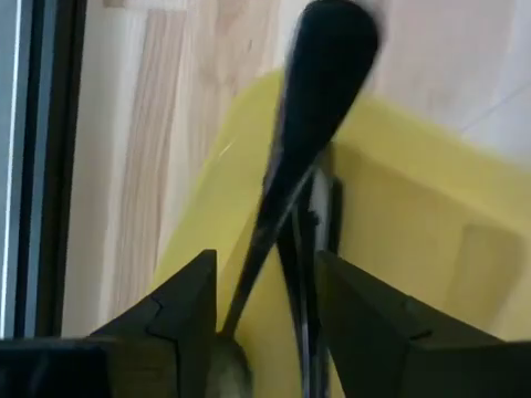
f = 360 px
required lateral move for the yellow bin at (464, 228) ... right
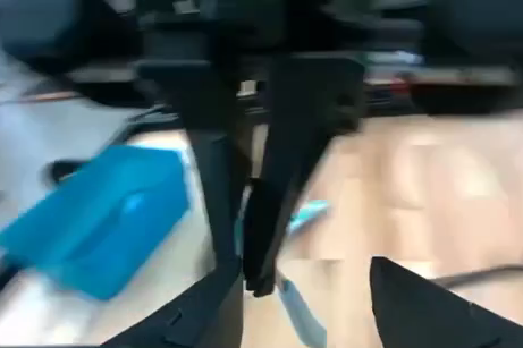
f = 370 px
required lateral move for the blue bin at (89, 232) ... left
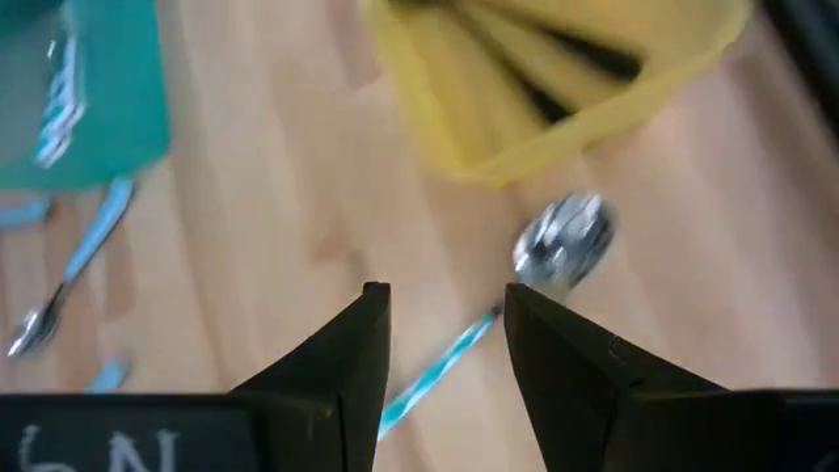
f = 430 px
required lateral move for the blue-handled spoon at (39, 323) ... left
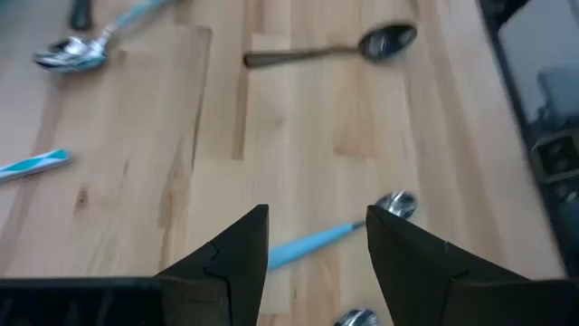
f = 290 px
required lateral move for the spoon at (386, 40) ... right
